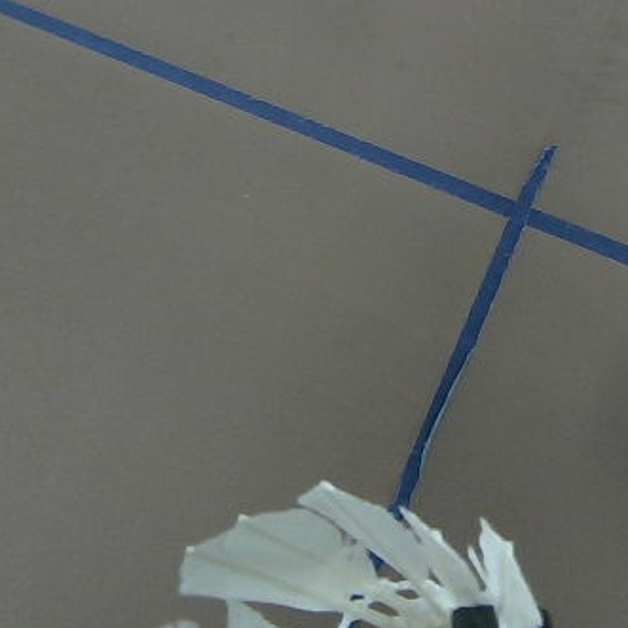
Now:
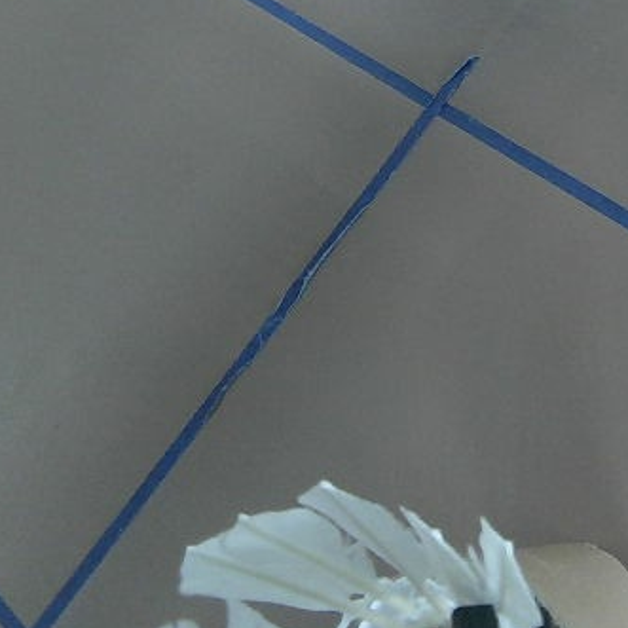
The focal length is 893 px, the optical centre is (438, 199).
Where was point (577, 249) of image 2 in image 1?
out of view
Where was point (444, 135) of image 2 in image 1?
[542, 248]
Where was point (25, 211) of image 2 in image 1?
[13, 429]
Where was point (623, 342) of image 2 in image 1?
out of view
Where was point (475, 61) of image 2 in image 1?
[553, 152]
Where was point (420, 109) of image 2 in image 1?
[502, 220]
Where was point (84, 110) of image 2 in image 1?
[53, 284]
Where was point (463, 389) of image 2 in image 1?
out of view
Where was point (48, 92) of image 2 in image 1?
out of view
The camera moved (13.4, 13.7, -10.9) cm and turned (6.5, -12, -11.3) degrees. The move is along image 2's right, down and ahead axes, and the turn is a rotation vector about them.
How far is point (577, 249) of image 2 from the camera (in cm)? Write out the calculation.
Same point in image 1: out of view, so can't triangulate
Estimated depth ≈ 50.2 cm
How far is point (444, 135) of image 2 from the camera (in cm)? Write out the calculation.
Same point in image 1: (542, 248)
Lens distortion: small
Without the rotation = (542, 248) rotated by (-6.5, 12, 11.3) degrees = (718, 395)
Shift in x = 718 − 444 = 274 px
Pixels from centre = 718 − 438 = 280 px
Depth = (focal length × move right − pixels from centre × move ahead) / shift = (893 × 13.4 − 280 × (-10.9)) / 274 = (11966.2 − (-3052)) / 274 = 15018.2 / 274 = 54.8 cm
